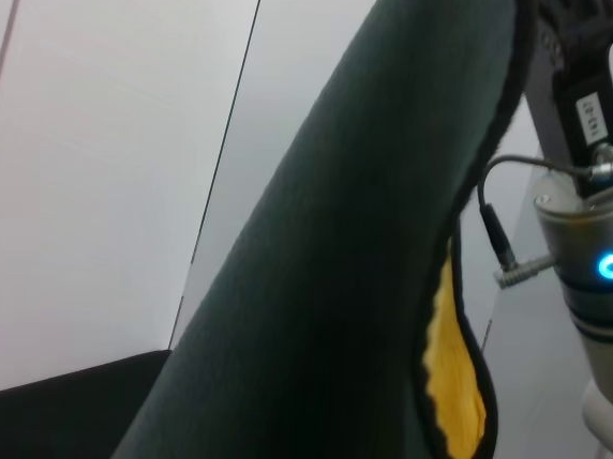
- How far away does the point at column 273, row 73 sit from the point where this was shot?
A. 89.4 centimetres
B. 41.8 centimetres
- A
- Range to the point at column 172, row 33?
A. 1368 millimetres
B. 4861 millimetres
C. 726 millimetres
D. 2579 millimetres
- C
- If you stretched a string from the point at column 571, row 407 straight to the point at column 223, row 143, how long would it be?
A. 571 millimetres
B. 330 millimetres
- A
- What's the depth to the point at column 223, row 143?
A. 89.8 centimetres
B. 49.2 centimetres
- A
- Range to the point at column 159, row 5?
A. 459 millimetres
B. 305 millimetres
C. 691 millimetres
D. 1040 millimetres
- C
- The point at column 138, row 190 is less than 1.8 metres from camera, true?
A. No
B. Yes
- B
